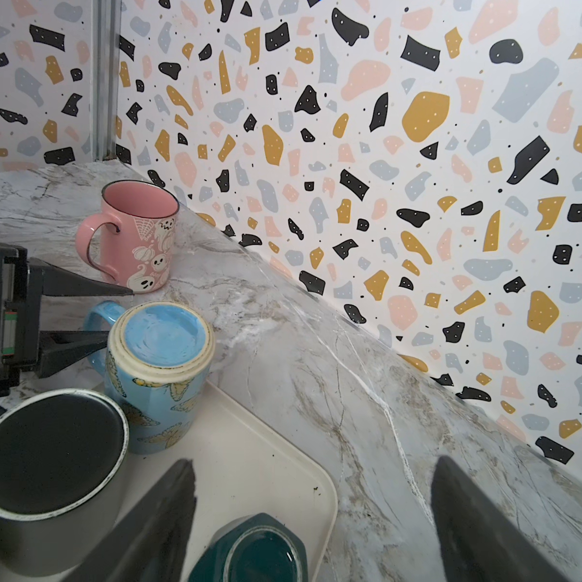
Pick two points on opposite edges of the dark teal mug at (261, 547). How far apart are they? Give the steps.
Actual size ~ 6.0 cm
Opposite edges: (207, 547), (304, 547)
Apparent size = 304 - 207 = 97 px
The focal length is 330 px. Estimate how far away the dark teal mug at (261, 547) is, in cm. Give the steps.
Depth = focal length * actual size / apparent size = 330 * 6.0 / 97 = 20.4 cm
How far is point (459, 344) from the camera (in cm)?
56.7
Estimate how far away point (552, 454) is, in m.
0.566
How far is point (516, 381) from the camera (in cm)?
54.9
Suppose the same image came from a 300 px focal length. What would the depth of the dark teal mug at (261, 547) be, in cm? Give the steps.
Depth = focal length * actual size / apparent size = 300 * 6.0 / 97 = 18.6 cm
